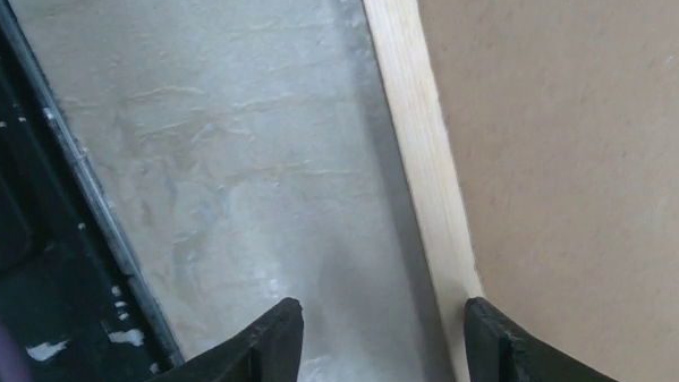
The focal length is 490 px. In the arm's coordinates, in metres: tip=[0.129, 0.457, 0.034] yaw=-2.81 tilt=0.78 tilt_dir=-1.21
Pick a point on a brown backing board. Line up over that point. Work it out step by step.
Brown backing board: at (651, 96)
Spot straight below the gripper: (386, 294)
Gap right in the image ≈ 0.082 m
Gap up in the image ≈ 0.065 m
Image right, in the arm's axes = (cos(yaw), sin(yaw)) = (cos(-2.81), sin(-2.81)) = (-0.946, -0.326)
Image up, in the arm's axes = (-sin(yaw), cos(yaw)) = (0.326, -0.946)
Move = gap right × image right + gap up × image up = 0.082 × (-0.946, -0.326) + 0.065 × (0.326, -0.946) = (-0.056, -0.088) m
Target = tip + move = (0.129, 0.457) + (-0.056, -0.088) = (0.073, 0.369) m
Length of the move = √((-0.056)² + (-0.088)²) = 0.104 m
Lined up to begin with (within 0.02 m)? 0.104 ≥ 0.02, so no
